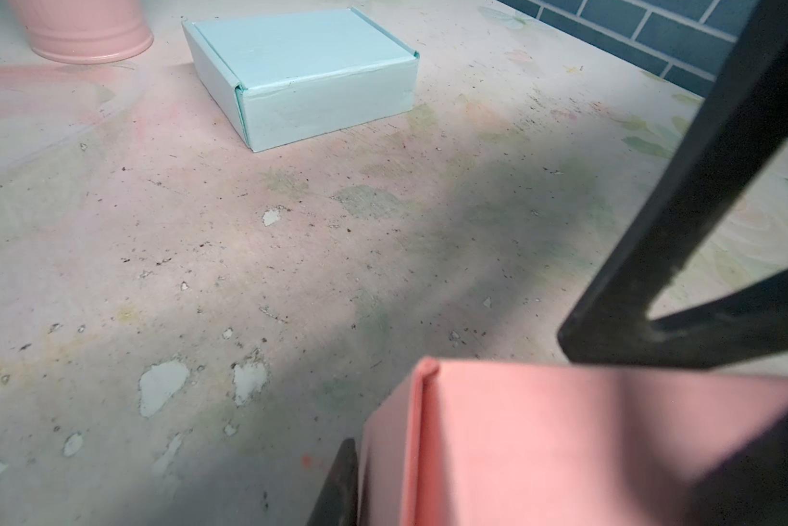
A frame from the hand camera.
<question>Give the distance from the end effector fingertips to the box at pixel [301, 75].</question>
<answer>About 220 millimeters from the box at pixel [301, 75].</answer>
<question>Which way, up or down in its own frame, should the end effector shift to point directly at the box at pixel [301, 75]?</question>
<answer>You'd move up.</answer>
